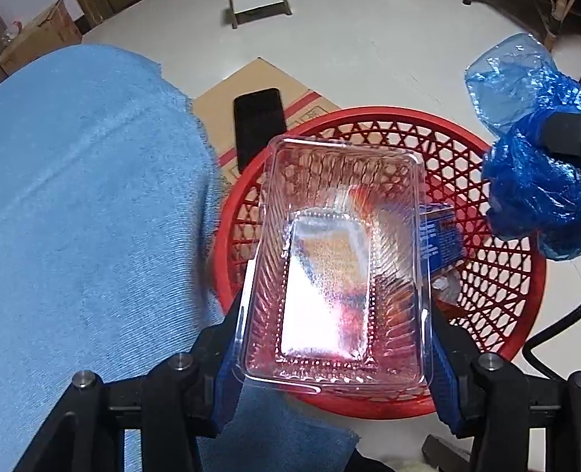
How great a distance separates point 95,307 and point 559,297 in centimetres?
93.0

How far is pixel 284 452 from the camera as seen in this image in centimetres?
16.5

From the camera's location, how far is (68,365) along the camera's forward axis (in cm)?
18.0

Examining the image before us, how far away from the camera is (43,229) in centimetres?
23.2

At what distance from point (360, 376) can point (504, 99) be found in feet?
0.601

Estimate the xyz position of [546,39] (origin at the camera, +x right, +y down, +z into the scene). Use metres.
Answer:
(1.026, -0.792, 0.908)

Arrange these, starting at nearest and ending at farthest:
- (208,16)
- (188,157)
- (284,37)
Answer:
(188,157) → (284,37) → (208,16)

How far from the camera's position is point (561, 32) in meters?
1.027

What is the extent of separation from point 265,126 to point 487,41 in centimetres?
121.6

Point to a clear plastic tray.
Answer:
(336, 261)

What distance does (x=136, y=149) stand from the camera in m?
0.243

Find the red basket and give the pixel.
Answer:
(491, 284)

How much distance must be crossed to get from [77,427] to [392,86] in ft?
3.804

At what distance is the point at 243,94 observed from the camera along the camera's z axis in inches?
18.94

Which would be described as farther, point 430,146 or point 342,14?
point 342,14

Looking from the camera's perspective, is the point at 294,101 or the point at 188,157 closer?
the point at 188,157

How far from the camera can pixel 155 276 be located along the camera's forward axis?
0.194 m

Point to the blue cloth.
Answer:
(56, 218)

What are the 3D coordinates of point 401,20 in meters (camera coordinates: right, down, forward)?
(0.451, -0.913, 1.166)

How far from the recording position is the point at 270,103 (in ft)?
1.511
